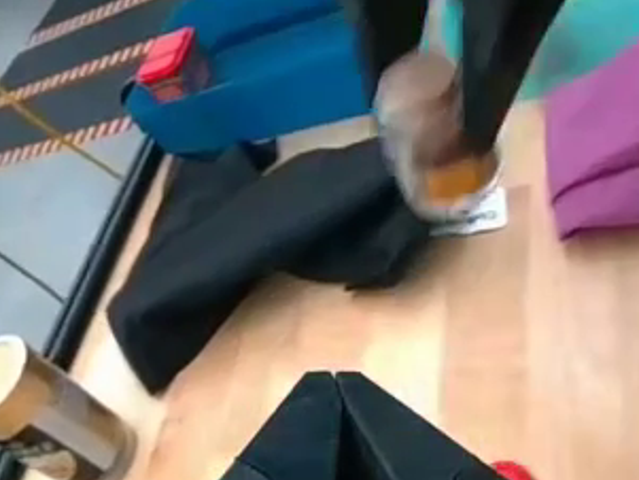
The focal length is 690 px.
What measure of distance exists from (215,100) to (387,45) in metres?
0.337

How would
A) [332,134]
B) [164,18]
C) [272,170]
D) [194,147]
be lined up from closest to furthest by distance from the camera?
[272,170] < [332,134] < [194,147] < [164,18]

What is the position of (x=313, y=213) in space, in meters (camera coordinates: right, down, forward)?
(-0.005, -0.017, 0.452)

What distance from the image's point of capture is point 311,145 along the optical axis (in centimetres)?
58.6

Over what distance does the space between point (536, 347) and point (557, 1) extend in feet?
0.640

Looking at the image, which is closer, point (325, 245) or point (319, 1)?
point (325, 245)

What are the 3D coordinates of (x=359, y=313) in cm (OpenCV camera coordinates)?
(2.5, 4.8, 44.6)

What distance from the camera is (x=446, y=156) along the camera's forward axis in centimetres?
26.8

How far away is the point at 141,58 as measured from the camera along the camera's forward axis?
119.40 inches

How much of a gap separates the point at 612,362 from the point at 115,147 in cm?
248.0

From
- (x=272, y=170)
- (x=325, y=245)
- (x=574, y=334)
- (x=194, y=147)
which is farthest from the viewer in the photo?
(x=194, y=147)

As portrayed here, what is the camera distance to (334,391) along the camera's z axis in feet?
0.313

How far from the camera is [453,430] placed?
36.6 centimetres

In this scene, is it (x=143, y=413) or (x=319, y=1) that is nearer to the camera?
(x=143, y=413)

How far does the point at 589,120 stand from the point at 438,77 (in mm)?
204

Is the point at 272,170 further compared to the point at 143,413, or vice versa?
the point at 272,170

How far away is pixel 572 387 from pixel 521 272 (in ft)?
0.268

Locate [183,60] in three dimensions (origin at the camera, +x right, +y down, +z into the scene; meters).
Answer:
(-0.123, -0.159, 0.621)

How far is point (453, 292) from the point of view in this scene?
0.426 metres

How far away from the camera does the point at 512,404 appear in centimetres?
36.2

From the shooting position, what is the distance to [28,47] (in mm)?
3769

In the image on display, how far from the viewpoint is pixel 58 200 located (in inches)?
100.20

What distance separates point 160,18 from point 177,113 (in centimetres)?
282.2
